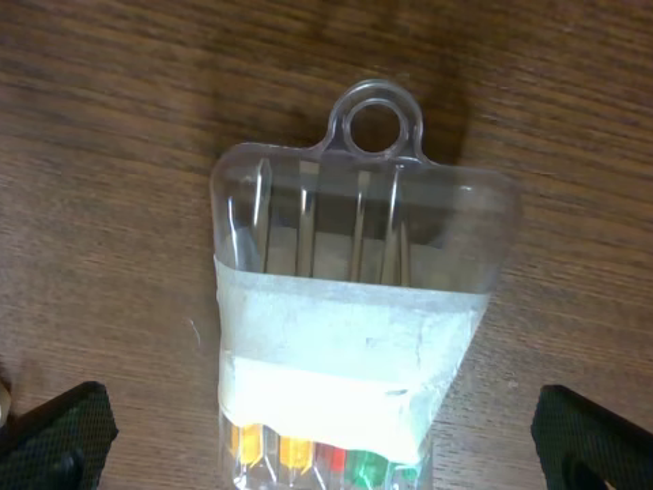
Question: Find the distance between the spot at pixel (x=287, y=467) and the camera.
A. 6.8 cm
B. 30.4 cm
C. 14.4 cm
Answer: C. 14.4 cm

Question: Is the spot at pixel (x=316, y=470) or is the spot at pixel (x=561, y=113) the farther one from the camera?
A. the spot at pixel (x=561, y=113)
B. the spot at pixel (x=316, y=470)
Answer: B. the spot at pixel (x=316, y=470)

Question: Farther one, the spot at pixel (x=206, y=440) or the spot at pixel (x=22, y=285)?
A. the spot at pixel (x=22, y=285)
B. the spot at pixel (x=206, y=440)
Answer: B. the spot at pixel (x=206, y=440)

Question: How far is the spot at pixel (x=67, y=362) from me, looking through this camera?
A. 30.3 cm
B. 14.7 cm
Answer: B. 14.7 cm

Question: What's the range from the camera to the spot at pixel (x=26, y=119)?
A. 2.5 cm
B. 5.4 cm
C. 25.2 cm
D. 11.7 cm
Answer: D. 11.7 cm

Question: Distance between the spot at pixel (x=206, y=440) and the spot at pixel (x=287, y=467) please
A. 6.9 cm
B. 2.0 cm
C. 3.7 cm
Answer: C. 3.7 cm

